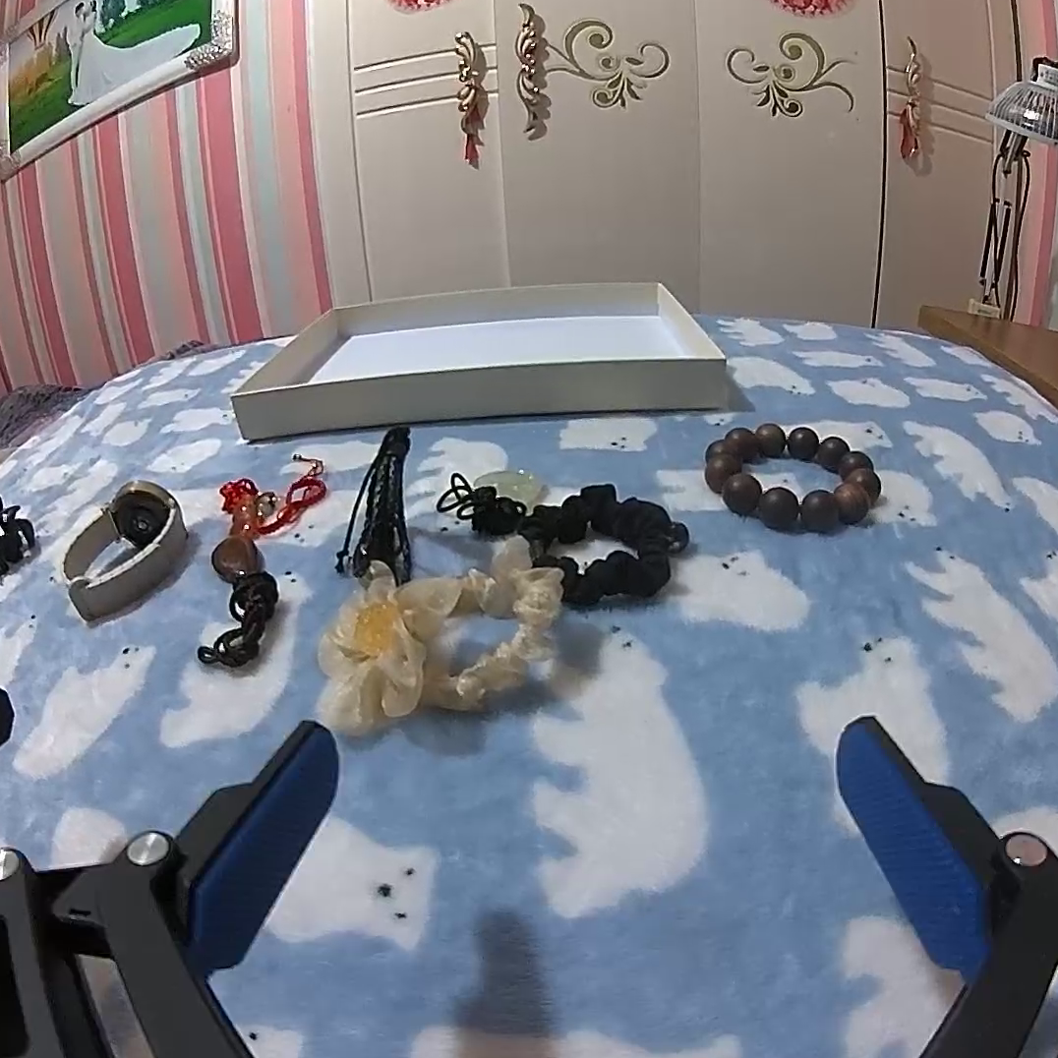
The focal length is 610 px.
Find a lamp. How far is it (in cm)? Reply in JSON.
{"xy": [1022, 122], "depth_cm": 49.1}
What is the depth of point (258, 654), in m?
0.207
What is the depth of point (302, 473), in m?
0.327
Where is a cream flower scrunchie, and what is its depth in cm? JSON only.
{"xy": [382, 660], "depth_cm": 18.0}
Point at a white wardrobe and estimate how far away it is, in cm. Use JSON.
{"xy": [693, 127], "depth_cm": 98.8}
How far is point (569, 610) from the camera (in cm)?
22.8
